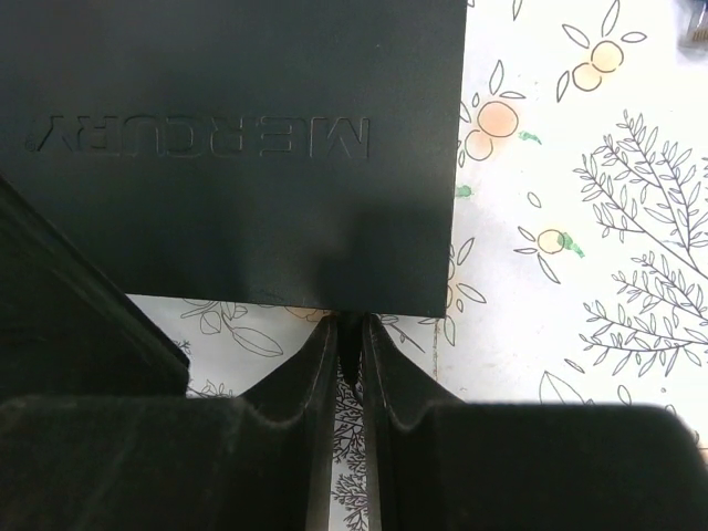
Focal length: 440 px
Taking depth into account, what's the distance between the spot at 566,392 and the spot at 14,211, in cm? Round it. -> 16 centimeters
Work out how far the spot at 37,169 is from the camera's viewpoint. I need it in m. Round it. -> 0.13 meters
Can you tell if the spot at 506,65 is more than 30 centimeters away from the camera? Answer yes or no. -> no
